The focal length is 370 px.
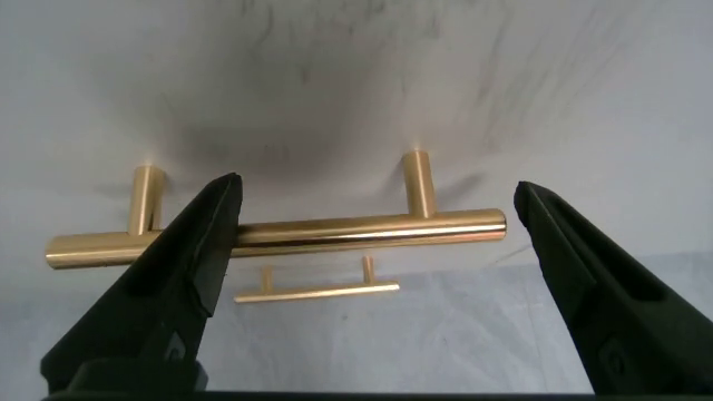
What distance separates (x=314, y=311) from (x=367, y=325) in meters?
0.08

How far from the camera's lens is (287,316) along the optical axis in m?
0.51

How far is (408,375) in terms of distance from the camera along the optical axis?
19.36 inches

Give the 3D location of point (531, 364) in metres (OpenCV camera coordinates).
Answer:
(0.243, 0.227, 0.497)

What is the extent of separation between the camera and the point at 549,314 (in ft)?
1.68

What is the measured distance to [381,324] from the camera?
1.671ft

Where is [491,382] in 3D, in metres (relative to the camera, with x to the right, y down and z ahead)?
(0.186, 0.248, 0.491)

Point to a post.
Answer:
(416, 178)

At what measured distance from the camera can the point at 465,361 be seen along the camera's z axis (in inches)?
19.61

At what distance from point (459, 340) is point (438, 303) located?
0.185 ft

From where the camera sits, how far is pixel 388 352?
49.9 cm

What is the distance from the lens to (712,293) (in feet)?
1.69

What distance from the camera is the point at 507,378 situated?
0.49 metres

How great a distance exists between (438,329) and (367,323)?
10.0 cm
